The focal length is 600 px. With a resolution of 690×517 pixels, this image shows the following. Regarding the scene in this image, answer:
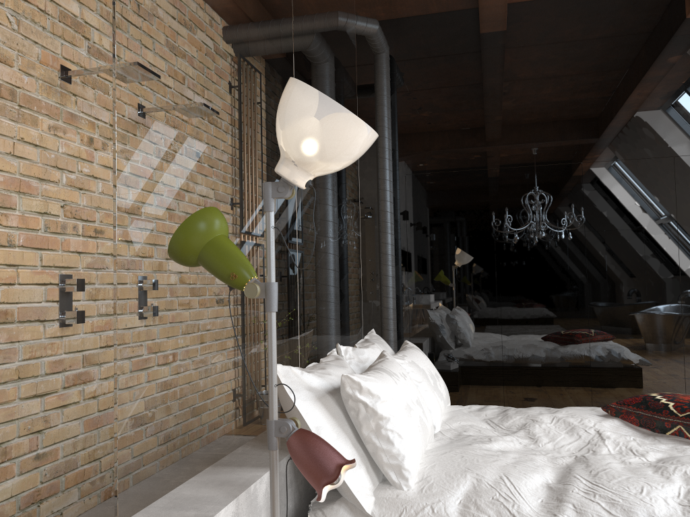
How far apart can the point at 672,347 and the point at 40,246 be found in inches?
170

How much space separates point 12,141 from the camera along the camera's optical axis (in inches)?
99.5

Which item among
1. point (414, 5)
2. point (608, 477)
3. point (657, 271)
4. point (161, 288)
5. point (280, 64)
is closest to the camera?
point (161, 288)

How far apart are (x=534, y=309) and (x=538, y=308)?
0.09 feet

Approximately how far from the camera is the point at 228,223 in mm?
2113

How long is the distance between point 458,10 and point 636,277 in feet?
8.57

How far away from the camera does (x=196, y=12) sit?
1929mm

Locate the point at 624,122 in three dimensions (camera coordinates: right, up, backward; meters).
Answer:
(2.19, 1.06, -4.67)

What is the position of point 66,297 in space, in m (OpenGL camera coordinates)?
(-1.31, -0.18, -2.81)

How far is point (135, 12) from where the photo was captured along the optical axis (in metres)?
1.59

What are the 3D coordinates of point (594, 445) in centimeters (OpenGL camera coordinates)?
(104, -78, -248)

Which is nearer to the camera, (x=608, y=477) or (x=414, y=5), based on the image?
(x=608, y=477)

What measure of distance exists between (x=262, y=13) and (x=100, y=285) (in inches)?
62.3

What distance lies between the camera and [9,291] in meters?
2.48

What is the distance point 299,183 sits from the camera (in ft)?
4.85

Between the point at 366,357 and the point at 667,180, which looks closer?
the point at 366,357

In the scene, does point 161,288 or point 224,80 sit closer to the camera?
point 161,288

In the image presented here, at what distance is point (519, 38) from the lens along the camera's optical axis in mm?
4886

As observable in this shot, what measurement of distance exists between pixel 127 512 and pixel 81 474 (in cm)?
162

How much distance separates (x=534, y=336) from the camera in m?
4.76

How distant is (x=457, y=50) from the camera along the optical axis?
5.01m

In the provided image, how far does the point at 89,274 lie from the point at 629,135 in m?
4.01

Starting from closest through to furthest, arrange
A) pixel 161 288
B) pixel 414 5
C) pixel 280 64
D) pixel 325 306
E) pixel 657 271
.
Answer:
pixel 161 288 < pixel 280 64 < pixel 325 306 < pixel 657 271 < pixel 414 5
